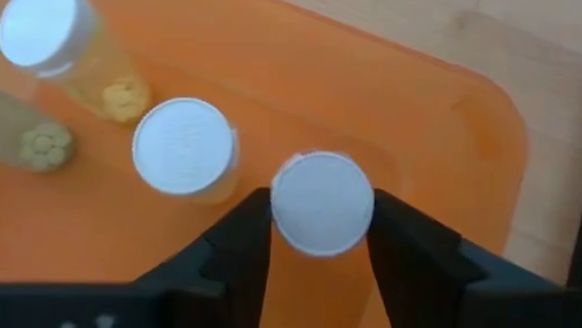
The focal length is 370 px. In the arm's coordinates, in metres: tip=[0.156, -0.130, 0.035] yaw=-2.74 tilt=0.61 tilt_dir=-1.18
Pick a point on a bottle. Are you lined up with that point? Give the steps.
Bottle: pixel (321, 203)
Spot straight below the gripper: (321, 203)
Gap right in the image ≈ -0.002 m
Gap up in the image ≈ -0.001 m
Image right, in the arm's axes = (cos(yaw), sin(yaw)) = (cos(-2.74), sin(-2.74)) = (-0.920, -0.391)
Image up, in the arm's axes = (-sin(yaw), cos(yaw)) = (0.391, -0.920)
Move = gap right × image right + gap up × image up = -0.002 × (-0.920, -0.391) + (-0.001) × (0.391, -0.920) = (0.001, 0.002) m
New position = tip + move = (0.156, -0.130) + (0.001, 0.002) = (0.157, -0.128) m
Length of the move = √(0.001² + 0.002²) = 0.002 m
Lined up (within 0.02 m)? 0.002 < 0.02, so yes
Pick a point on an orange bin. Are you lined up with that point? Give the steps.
Orange bin: pixel (402, 104)
Spot straight below the gripper: (321, 203)
Gap right in the image ≈ 0.041 m
Gap up in the image ≈ 0.046 m
Image right, in the arm's axes = (cos(yaw), sin(yaw)) = (cos(-2.74), sin(-2.74)) = (-0.920, -0.391)
Image up, in the arm's axes = (-sin(yaw), cos(yaw)) = (0.391, -0.920)
Move = gap right × image right + gap up × image up = 0.041 × (-0.920, -0.391) + 0.046 × (0.391, -0.920) = (-0.020, -0.058) m
New position = tip + move = (0.156, -0.130) + (-0.020, -0.058) = (0.136, -0.188) m
Length of the move = √((-0.020)² + (-0.058)²) = 0.061 m
Lined up (within 0.02 m)? 0.061 ≥ 0.02, so no
